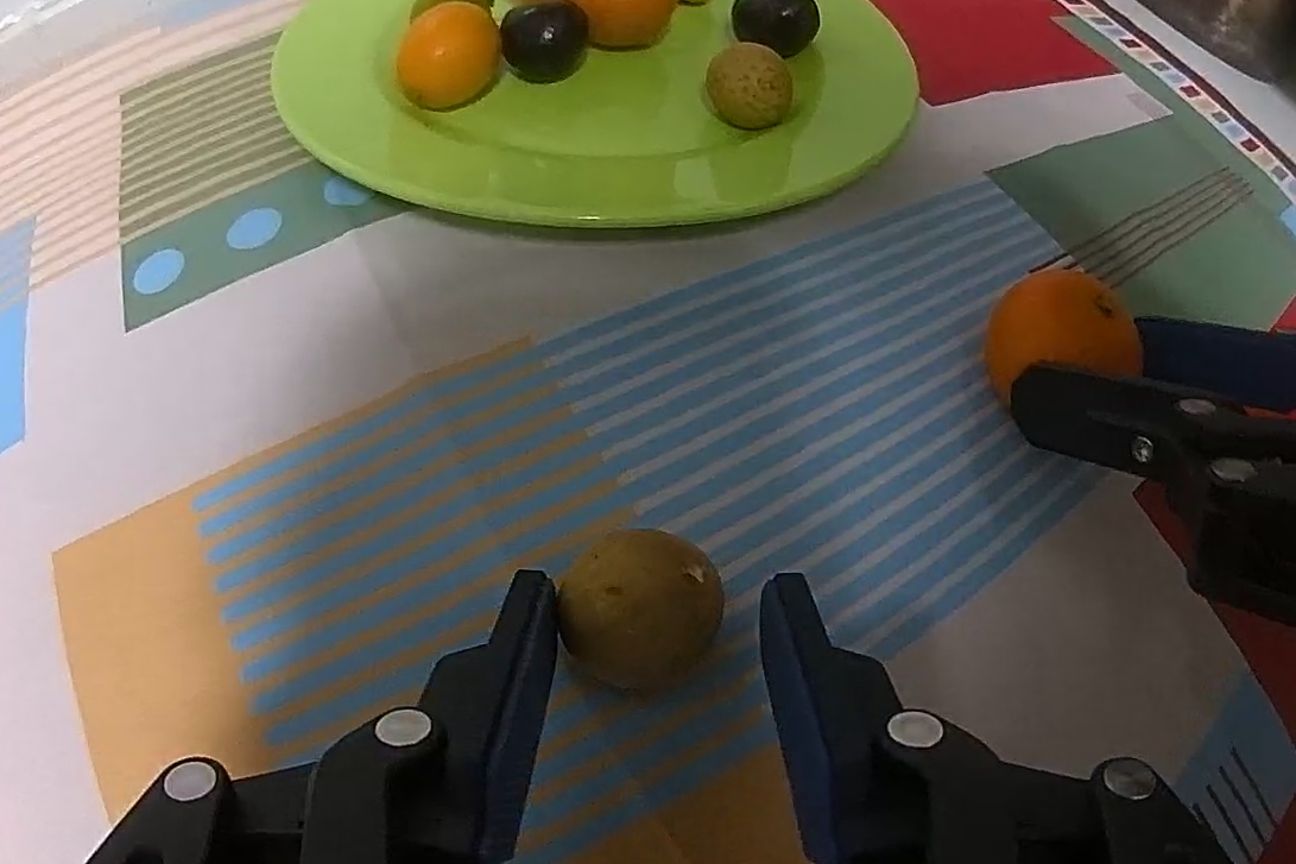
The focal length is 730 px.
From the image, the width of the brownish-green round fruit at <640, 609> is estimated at 3 cm.
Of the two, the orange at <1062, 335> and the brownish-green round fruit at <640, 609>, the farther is the orange.
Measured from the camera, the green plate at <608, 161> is 19 cm away.
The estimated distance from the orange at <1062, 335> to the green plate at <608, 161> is 13 cm.
